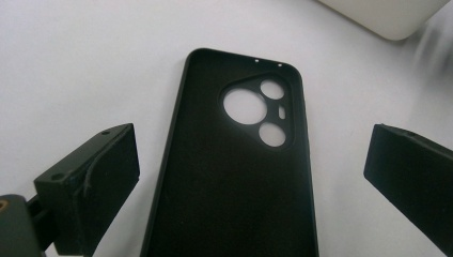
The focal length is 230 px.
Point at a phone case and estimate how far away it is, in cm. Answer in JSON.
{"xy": [233, 208], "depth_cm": 11.7}
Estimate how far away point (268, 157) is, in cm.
13.4
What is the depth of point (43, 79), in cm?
13.6
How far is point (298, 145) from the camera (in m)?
0.14
